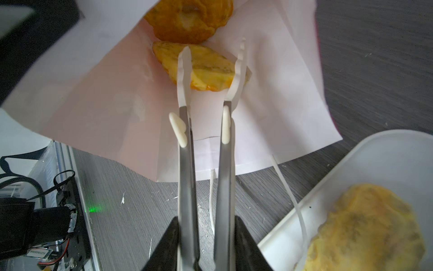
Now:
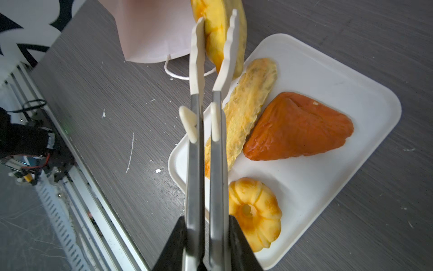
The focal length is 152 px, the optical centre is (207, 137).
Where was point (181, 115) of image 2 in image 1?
moved
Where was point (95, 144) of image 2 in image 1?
[111, 238]
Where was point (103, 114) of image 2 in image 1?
[122, 200]
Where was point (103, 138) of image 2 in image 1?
[120, 233]
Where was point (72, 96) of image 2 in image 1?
[97, 167]
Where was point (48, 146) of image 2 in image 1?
[69, 230]
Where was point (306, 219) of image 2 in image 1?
out of view
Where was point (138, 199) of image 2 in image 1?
out of view
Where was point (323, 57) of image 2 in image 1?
out of view
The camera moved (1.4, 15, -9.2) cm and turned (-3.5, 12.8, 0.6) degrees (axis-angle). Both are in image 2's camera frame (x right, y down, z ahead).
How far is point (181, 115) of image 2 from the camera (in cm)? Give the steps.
Match in image 1: it moved, so can't triangulate
Depth ≈ 8.7 cm
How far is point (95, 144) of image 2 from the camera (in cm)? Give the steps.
Match in image 1: (111, 238)
Lens distortion: small, but non-square pixels can throw off triangulation
Depth ≈ 34.2 cm
